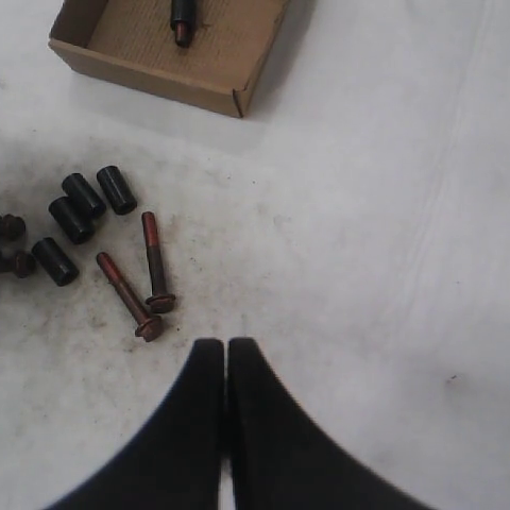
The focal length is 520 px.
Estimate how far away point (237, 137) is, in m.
0.389
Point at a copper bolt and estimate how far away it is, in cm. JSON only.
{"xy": [150, 328], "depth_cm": 34.6}
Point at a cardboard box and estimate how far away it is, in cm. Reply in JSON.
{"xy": [119, 41], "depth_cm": 42.6}
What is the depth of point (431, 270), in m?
0.341
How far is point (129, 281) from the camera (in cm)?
37.2
